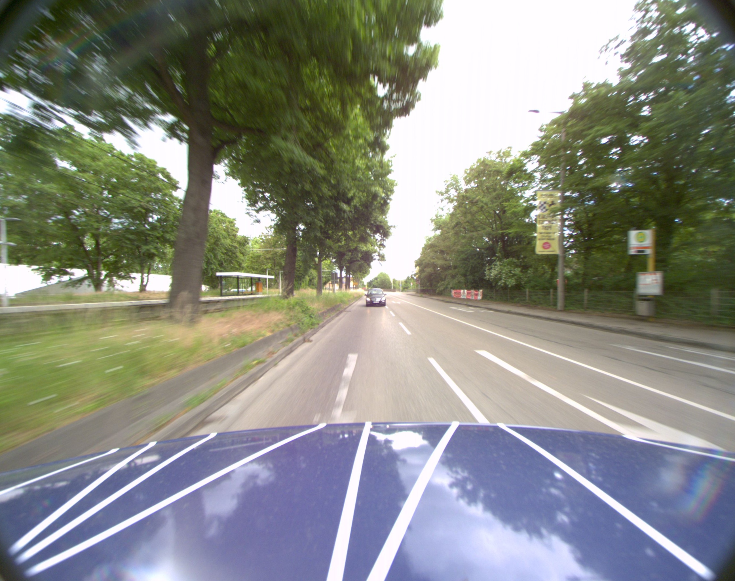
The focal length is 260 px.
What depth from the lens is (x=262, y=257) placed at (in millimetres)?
46038

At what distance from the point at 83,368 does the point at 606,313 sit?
679 inches

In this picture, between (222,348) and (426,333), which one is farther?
(426,333)

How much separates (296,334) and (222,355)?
3.77 m

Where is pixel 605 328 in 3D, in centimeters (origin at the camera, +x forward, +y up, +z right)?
(971, -132, 890)

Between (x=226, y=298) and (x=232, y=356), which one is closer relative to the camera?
(x=232, y=356)

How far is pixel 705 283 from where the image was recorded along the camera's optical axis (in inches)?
370

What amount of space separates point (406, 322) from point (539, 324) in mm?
5872

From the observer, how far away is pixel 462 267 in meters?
34.4

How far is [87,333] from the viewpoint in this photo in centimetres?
442

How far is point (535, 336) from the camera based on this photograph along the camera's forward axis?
8.85 metres

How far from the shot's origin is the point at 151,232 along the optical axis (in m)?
20.6

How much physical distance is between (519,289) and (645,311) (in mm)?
10957

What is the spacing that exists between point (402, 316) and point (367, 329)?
506cm

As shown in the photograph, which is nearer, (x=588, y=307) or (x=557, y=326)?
(x=557, y=326)

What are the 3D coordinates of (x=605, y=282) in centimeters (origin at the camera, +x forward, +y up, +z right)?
(1279, 55, 1172)

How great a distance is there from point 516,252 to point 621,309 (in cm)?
1458

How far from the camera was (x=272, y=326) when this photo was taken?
7312mm

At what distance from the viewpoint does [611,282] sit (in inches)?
497

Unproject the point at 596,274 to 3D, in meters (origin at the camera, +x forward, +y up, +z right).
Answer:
(13.31, 0.99, 11.74)

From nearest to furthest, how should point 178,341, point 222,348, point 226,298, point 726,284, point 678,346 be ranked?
point 178,341 < point 222,348 < point 678,346 < point 726,284 < point 226,298

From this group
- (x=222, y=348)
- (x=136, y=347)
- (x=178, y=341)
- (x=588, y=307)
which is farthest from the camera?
(x=588, y=307)

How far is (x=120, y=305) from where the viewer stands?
48.5ft
